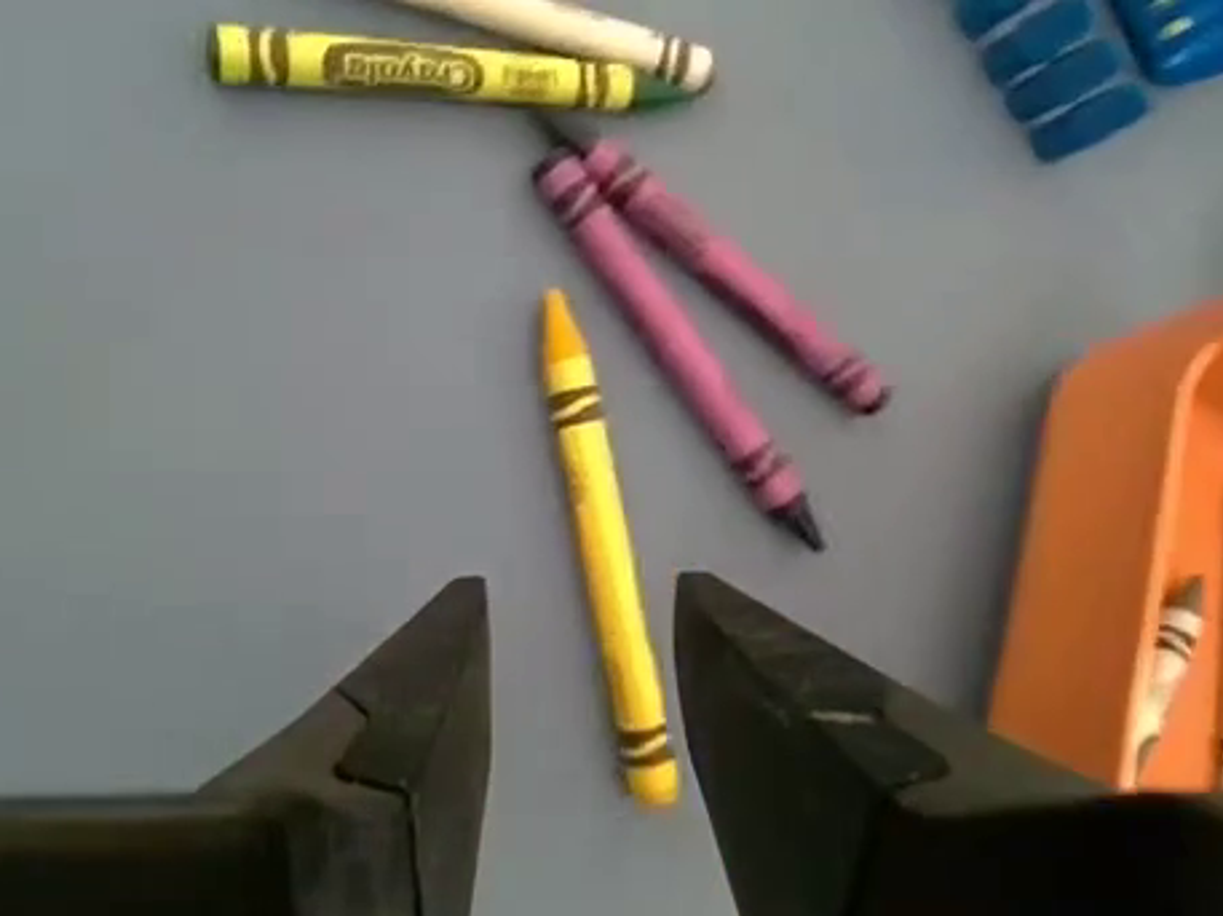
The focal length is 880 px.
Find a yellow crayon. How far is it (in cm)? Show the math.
Pixel: (568, 376)
Edge pixels: (553, 289), (657, 804)
Size in the image = sqrt((657 - 553)**2 + (804 - 289)**2) = 525 px
Actual size ~ 9.3 cm
Distance = focal length * actual size / size in the image = 880 * 9.3 / 525 = 15.6 cm
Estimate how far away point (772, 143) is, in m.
0.187
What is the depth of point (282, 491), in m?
0.140
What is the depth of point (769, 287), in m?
0.172
